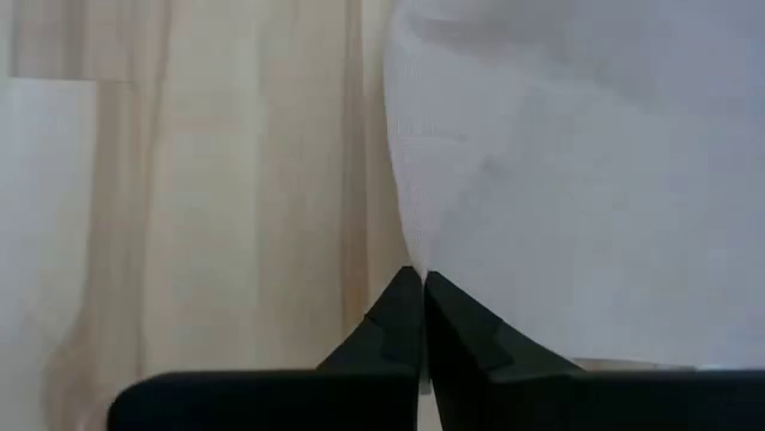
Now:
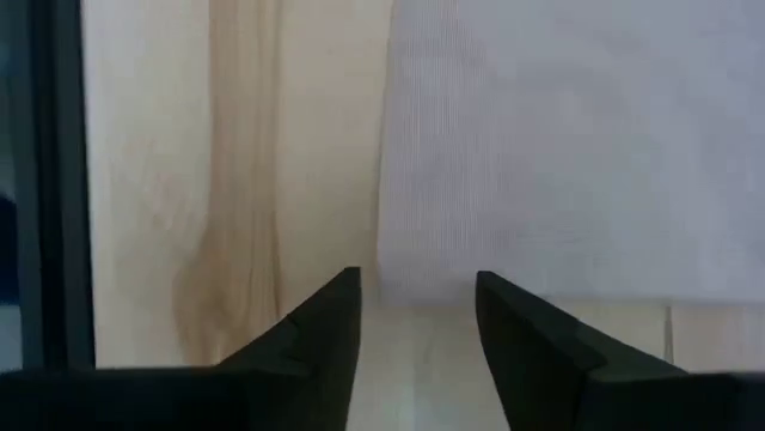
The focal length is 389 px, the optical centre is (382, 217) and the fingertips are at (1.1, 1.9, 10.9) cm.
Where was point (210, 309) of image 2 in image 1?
[76, 393]
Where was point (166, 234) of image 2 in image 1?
[41, 324]
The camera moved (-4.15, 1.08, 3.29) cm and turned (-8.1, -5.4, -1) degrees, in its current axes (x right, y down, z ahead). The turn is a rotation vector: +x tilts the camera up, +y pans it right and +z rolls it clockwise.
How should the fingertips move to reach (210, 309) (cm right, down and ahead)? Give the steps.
Same point in image 1: (76, 393)
Lens distortion: small
Without the rotation = (76, 393) rotated by (8.1, 5.4, 1) degrees = (142, 317)
Parallax in x = 142 - 210 = -68 px
Pixels from centre = 142 - 382 = -240 px
Depth = (focal length * move right - pixels from centre * move ahead) / parallax = (389 * (-4.15) - (-240) * 3.29) / (-68) = (-1614.35 - (-789.6)) / (-68) = -824.75 / (-68) = 12.1 cm
Right of the camera = (x - centre x) * depth / focal length = (210 - 382) * 12.1 / 389 = -5.4 cm
Down from the camera = (y - centre y) * depth / focal length = (309 - 217) * 12.1 / 389 = 2.9 cm
Offset = (right, down, depth) - fingertips = (-5.4, 2.9, 12.1) - (1.1, 1.9, 10.9) = (-6.5, 1.0, 1.2) cm
Between the fingers? no
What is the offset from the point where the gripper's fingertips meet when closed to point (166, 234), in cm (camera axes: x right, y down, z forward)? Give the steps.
Same point in image 1: (41, 324)
Lens distortion: small
Without the rotation = (41, 324) rotated by (8.1, 5.4, 1) degrees = (107, 256)
Parallax in x = 107 - 166 = -59 px
Pixels from centre = 107 - 382 = -275 px
Depth = (focal length * move right - pixels from centre * move ahead) / parallax = (389 * (-4.15) - (-275) * 3.29) / (-59) = (-1614.35 - (-904.75)) / (-59) = -709.6 / (-59) = 12.0 cm
Right of the camera = (x - centre x) * depth / focal length = (166 - 382) * 12.0 / 389 = -6.7 cm
Down from the camera = (y - centre y) * depth / focal length = (234 - 217) * 12.0 / 389 = 0.5 cm
Offset = (right, down, depth) - fingertips = (-6.7, 0.5, 12.0) - (1.1, 1.9, 10.9) = (-7.8, -1.4, 1.1) cm
Between the fingers? no
